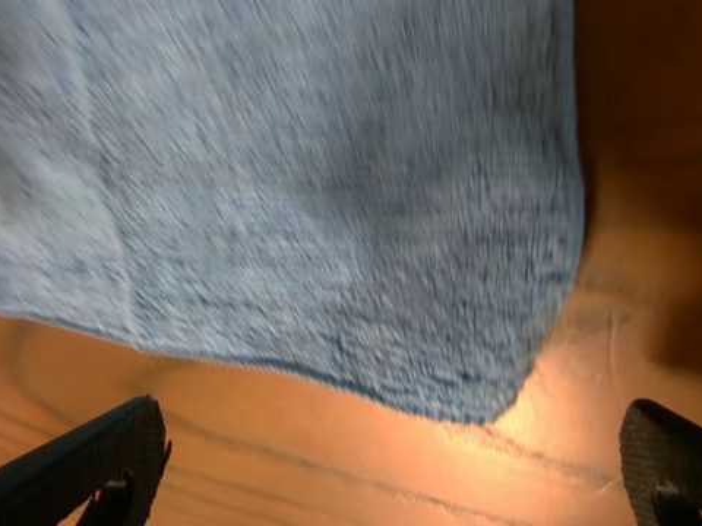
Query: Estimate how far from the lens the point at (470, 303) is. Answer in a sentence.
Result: The camera is 11.7 cm from the point at (470, 303).
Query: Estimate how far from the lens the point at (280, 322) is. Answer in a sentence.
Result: The camera is 15.0 cm from the point at (280, 322).
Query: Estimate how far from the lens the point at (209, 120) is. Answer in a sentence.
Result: The camera is 14.0 cm from the point at (209, 120).
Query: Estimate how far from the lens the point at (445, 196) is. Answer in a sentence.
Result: The camera is 11.3 cm from the point at (445, 196).
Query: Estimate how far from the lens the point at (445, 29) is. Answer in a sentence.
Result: The camera is 10.2 cm from the point at (445, 29).
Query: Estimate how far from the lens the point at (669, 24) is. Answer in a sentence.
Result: The camera is 8.3 cm from the point at (669, 24).
